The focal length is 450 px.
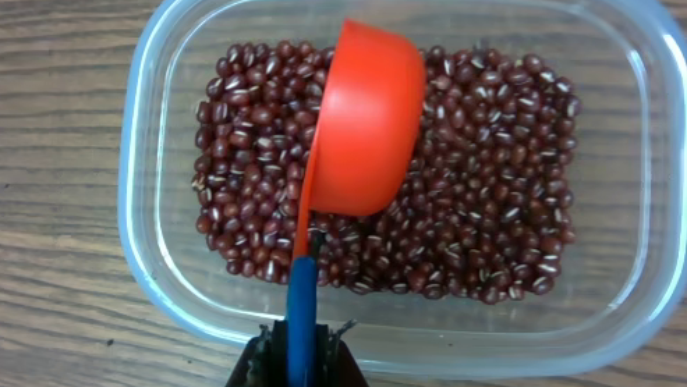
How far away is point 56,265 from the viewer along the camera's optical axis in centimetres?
20.2

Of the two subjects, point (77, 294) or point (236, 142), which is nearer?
point (236, 142)

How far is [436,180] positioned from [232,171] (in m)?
0.08

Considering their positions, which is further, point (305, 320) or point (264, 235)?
point (264, 235)

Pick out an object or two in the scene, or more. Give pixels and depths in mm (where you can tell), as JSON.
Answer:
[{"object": "beans", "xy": [482, 213], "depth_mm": 172}, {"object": "orange scoop", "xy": [361, 114]}, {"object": "clear tub", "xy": [149, 227]}]

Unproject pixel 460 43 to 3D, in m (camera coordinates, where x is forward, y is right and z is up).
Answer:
(0.202, 0.051, 0.066)

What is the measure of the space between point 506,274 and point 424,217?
0.115 feet

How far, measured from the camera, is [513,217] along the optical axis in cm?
17.0

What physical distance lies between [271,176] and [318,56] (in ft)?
0.15

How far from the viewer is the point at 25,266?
0.663 feet

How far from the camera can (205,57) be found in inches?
8.08

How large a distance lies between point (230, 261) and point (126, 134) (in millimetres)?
59

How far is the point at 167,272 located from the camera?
19.9cm

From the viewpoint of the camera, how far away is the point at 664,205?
0.641 feet

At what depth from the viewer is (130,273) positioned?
199 millimetres

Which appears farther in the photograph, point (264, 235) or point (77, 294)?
point (77, 294)

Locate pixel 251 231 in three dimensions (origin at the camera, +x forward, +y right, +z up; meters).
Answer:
(0.161, -0.033, -0.014)

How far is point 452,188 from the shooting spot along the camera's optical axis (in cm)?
17.4
